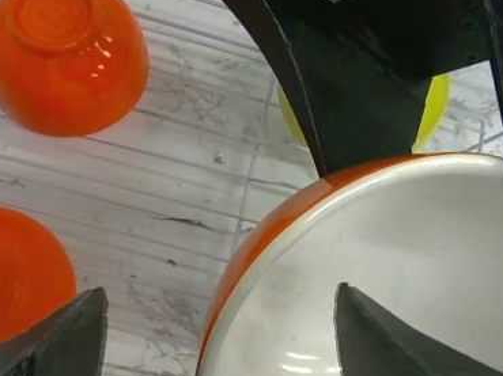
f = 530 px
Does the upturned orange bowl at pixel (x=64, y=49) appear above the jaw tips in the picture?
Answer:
yes
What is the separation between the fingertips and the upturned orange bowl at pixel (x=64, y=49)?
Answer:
22.3 centimetres
